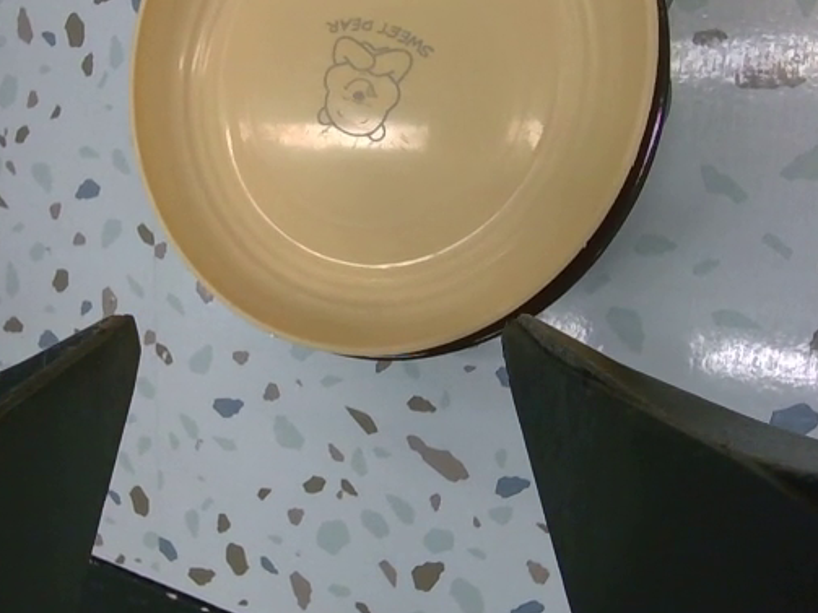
I need to line up with the tan plate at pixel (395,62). How far sideways? A rough figure will do. Answer: 3 cm to the right.
The tan plate — how far ahead of the fingertips along the approach axis? A rough figure will do. Answer: 12 cm.
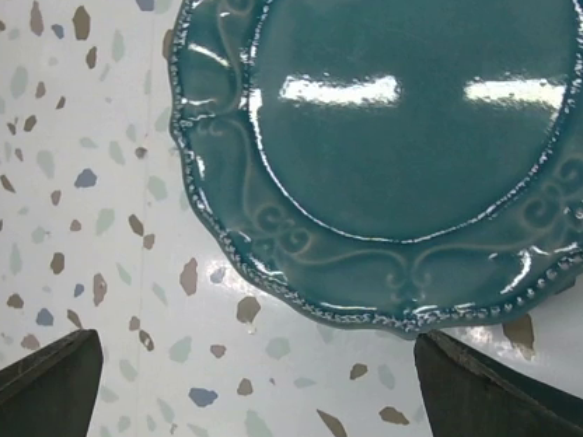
I need to line up with the teal plate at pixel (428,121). How far sideways? A rough figure will do. Answer: 7 cm to the right.
The teal plate — how far ahead of the fingertips along the approach axis? A rough figure will do. Answer: 10 cm.
